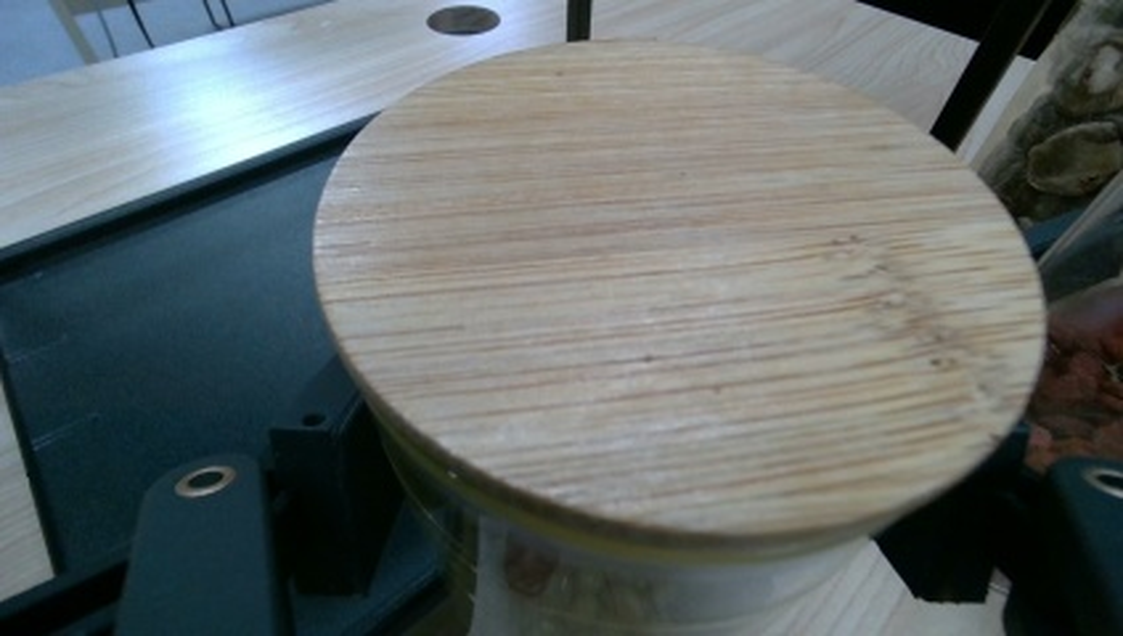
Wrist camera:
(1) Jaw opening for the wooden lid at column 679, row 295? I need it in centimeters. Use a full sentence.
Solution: The width across the wooden lid at column 679, row 295 works out to 7.9 cm.
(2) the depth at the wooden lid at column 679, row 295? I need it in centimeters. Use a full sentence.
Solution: Relative to the camera, the wooden lid at column 679, row 295 sits at a depth of 6.2 cm.
